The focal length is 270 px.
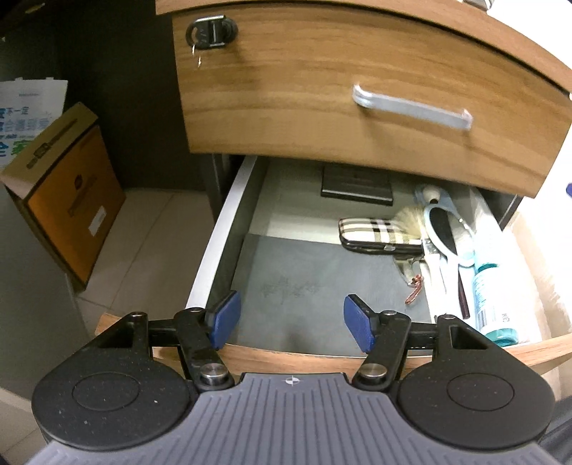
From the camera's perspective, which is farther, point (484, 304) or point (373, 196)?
point (373, 196)

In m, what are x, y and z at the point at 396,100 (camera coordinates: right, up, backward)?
(0.072, 0.095, -0.161)

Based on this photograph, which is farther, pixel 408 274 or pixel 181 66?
pixel 408 274

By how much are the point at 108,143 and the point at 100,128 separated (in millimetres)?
59

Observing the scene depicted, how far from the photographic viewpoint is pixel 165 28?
1.391 feet

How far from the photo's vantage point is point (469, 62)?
137 mm

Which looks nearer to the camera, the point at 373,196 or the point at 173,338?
the point at 173,338

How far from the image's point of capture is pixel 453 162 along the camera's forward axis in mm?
206

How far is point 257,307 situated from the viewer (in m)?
0.253

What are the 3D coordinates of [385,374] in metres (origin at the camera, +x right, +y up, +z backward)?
(0.024, -0.036, -0.060)

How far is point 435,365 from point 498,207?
311mm

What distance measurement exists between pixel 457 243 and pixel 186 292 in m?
0.544

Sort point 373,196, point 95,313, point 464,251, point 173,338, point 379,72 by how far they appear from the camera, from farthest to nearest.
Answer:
point 95,313, point 373,196, point 464,251, point 379,72, point 173,338

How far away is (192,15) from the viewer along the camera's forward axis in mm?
136

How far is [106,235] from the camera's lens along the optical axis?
676 mm

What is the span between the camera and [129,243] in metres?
0.663

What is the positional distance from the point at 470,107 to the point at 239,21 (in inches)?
7.45

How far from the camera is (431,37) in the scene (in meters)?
0.132

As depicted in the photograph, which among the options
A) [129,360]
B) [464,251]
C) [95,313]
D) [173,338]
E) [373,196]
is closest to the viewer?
[129,360]

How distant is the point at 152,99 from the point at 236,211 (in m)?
0.544

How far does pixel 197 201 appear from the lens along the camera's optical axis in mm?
783

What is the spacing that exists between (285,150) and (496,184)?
0.701ft

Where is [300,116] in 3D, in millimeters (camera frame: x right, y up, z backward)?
(6, 94, -197)
